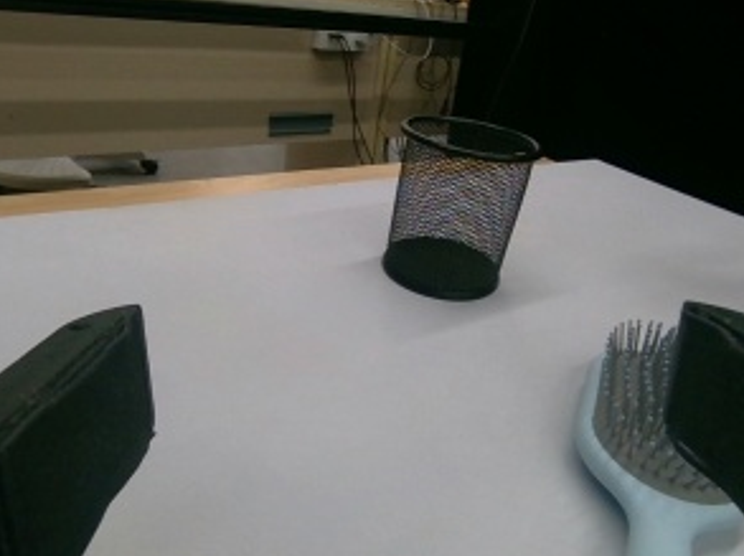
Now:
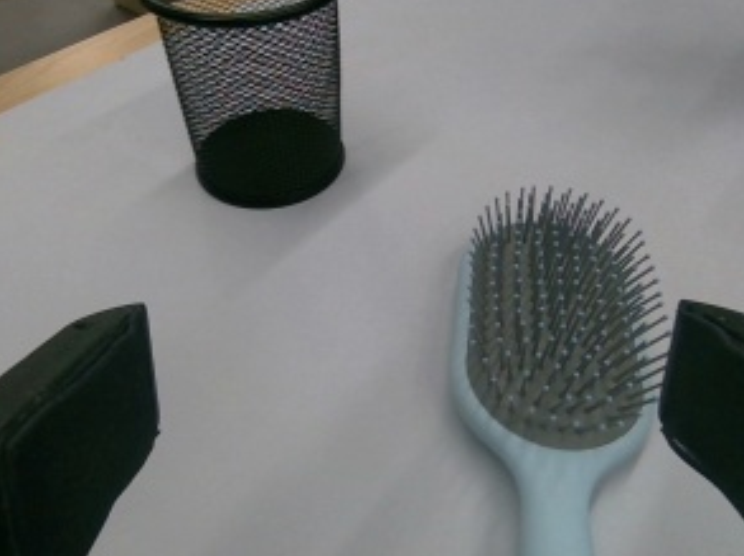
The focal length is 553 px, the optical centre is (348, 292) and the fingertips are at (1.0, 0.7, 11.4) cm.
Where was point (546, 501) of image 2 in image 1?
[654, 526]
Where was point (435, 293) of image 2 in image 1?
[564, 385]
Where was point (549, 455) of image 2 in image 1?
[659, 496]
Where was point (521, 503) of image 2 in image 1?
[630, 529]
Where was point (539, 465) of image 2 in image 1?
[649, 500]
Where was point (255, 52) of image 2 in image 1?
[465, 182]
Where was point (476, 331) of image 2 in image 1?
[603, 401]
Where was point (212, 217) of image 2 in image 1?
[387, 292]
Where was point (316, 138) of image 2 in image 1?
[482, 263]
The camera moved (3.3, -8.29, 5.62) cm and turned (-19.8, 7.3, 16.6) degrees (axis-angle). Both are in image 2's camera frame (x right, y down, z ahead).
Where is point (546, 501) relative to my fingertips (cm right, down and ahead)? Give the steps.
Same point in image 1: (654, 526)
Lens distortion: small
Corrected for the turn = (654, 526) rotated by (19.8, -7.3, -16.6) degrees = (576, 242)
Parallax in y = 242 - 501 = -259 px
Pixels from centre = 242 - 292 = -50 px
Depth = (focal length * move down - pixels from centre * move ahead) / parallax = (553 * (-8.29) - (-50) * 5.62) / (-259) = (-4584.37 - (-281)) / (-259) = -4303.37 / (-259) = 16.6 cm
Right of the camera = (x - centre x) * depth / focal length = (546 - 348) * 16.6 / 553 = 5.9 cm
Down from the camera = (y - centre y) * depth / focal length = (501 - 292) * 16.6 / 553 = 6.3 cm
Offset = (right, down, depth) - fingertips = (5.9, 6.3, 16.6) - (1.0, 0.7, 11.4) = (4.9, 5.6, 5.2) cm
Between the fingers? no
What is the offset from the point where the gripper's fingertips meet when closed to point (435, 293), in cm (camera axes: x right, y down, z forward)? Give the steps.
Same point in image 1: (564, 385)
Lens distortion: small
Corrected for the turn = (564, 385) rotated by (19.8, -7.3, -16.6) degrees = (479, 140)
Parallax in y = 140 - 293 = -153 px
Pixels from centre = 140 - 292 = -152 px
Depth = (focal length * move down - pixels from centre * move ahead) / parallax = (553 * (-8.29) - (-152) * 5.62) / (-153) = (-4584.37 - (-854.24)) / (-153) = -3730.13 / (-153) = 24.4 cm
Right of the camera = (x - centre x) * depth / focal length = (435 - 348) * 24.4 / 553 = 3.8 cm
Down from the camera = (y - centre y) * depth / focal length = (293 - 292) * 24.4 / 553 = 0.0 cm
Offset = (right, down, depth) - fingertips = (3.8, 0.0, 24.4) - (1.0, 0.7, 11.4) = (2.8, -0.7, 13.0) cm
Between the fingers? no
